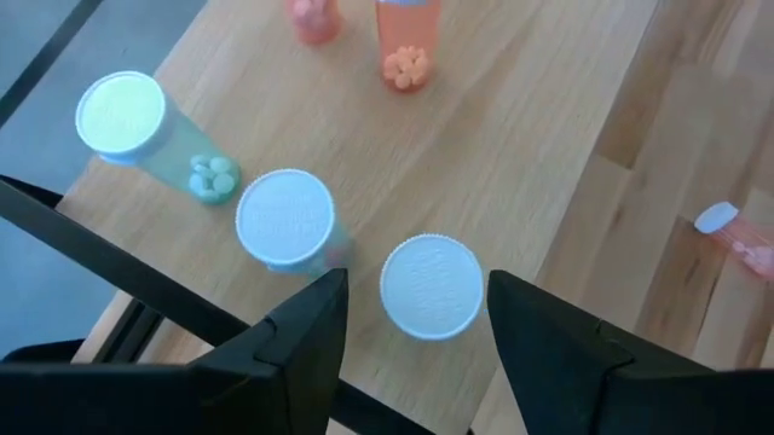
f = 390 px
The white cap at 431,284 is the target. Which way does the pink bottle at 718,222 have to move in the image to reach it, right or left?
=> left
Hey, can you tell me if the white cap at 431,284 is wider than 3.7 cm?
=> no
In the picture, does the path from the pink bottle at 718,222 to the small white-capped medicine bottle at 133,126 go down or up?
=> up
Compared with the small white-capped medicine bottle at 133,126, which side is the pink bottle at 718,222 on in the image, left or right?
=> right
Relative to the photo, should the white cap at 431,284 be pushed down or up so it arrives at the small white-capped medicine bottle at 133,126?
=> up
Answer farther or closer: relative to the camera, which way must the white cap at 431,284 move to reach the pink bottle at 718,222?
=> farther
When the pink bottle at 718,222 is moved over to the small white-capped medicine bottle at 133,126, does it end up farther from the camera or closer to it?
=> closer
